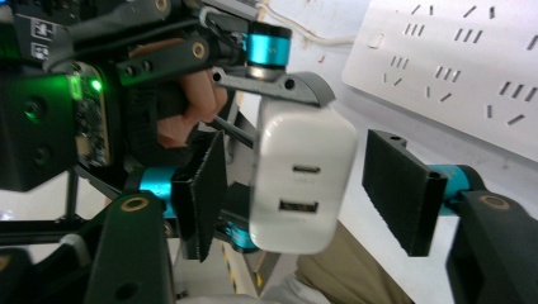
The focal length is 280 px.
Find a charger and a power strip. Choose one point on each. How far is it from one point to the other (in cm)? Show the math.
Charger: at (305, 147), depth ≈ 6.7 cm
Power strip: at (443, 57), depth ≈ 18.6 cm
Gap across the image ≈ 12.7 cm
Depth gap = 18.6 − 6.7 = 11.9 cm
Distance = √(gap across the image² + depth gap²) = √(12.7² + 11.9²) = 17.4 cm
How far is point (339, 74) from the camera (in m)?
0.317
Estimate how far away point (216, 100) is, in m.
0.174
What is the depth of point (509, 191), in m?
0.170
